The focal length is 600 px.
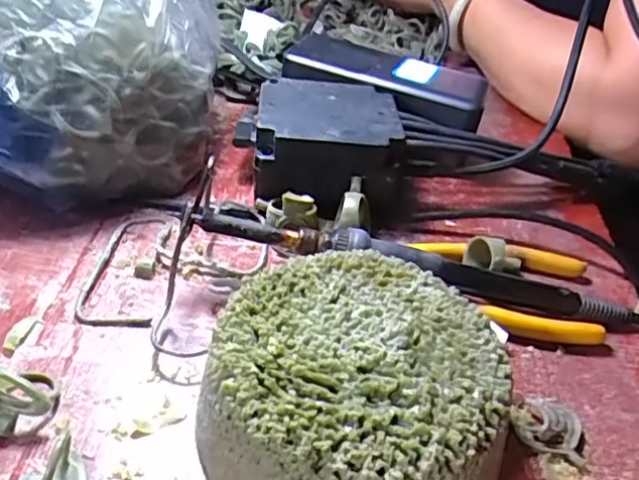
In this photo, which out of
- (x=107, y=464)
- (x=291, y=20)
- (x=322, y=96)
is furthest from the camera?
(x=291, y=20)

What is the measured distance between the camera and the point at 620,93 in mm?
399

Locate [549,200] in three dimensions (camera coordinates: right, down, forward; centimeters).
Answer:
(14.4, -2.5, 37.5)

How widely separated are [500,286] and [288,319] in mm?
120

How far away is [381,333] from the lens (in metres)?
0.20

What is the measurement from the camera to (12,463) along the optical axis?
20.1cm

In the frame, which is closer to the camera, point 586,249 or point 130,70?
point 130,70

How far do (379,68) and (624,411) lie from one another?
0.785 feet

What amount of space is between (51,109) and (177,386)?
14.1 cm

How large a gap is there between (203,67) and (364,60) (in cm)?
11.3

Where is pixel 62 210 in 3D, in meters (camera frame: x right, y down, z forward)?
(-0.134, -0.016, 0.314)

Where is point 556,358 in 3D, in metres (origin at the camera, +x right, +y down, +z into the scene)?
(0.105, 0.053, 0.266)

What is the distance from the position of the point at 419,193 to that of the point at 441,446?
21.4cm

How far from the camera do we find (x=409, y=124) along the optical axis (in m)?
0.34

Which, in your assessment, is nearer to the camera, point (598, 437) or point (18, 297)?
point (598, 437)

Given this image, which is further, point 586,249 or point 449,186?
point 449,186

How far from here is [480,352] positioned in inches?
8.08

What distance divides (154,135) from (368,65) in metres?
0.15

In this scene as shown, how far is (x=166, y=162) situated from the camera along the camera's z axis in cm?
32.1

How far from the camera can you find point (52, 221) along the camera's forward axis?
0.31 m

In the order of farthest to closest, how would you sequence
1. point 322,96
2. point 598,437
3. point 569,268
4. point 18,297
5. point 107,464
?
point 322,96
point 569,268
point 18,297
point 598,437
point 107,464

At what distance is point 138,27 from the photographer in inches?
11.01

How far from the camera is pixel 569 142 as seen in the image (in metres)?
0.44
